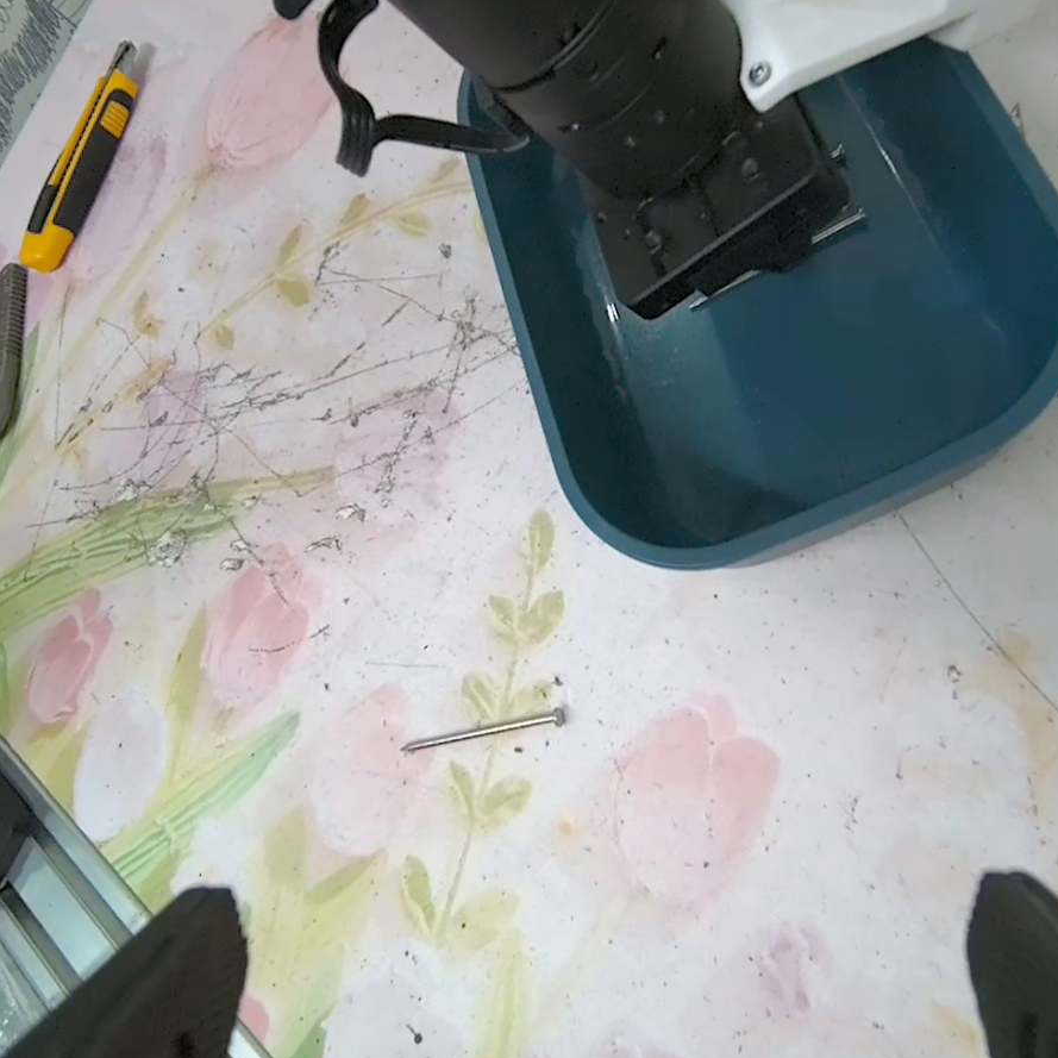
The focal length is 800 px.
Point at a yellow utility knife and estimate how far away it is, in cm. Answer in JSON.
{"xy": [64, 202], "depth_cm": 52.0}
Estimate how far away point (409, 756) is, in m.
0.331
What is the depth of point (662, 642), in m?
0.301
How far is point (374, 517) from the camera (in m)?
0.371
